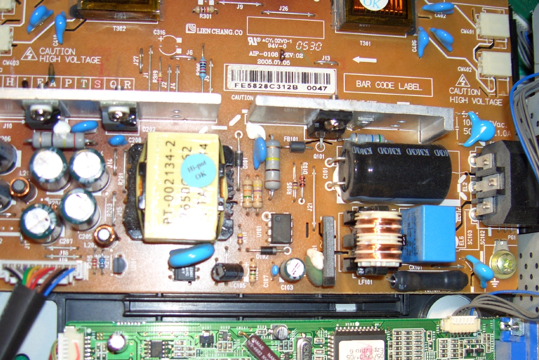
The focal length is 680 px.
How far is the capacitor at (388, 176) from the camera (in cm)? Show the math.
Endpoints: (338, 171), (451, 175)
Real span: about 3.4 cm
Span in pixels = sqrt((451 - 338)^2 + (175 - 171)^2) = 113 px
Depth = focal length * real span / span in pixels = 680 * 3.4 / 113 = 20.5 cm
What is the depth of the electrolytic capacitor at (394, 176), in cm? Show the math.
Endpoints: (338, 171), (451, 175)
Real span: about 3.4 cm
Span in pixels = sqrt((451 - 338)^2 + (175 - 171)^2) = 113 px
Depth = focal length * real span / span in pixels = 680 * 3.4 / 113 = 20.5 cm
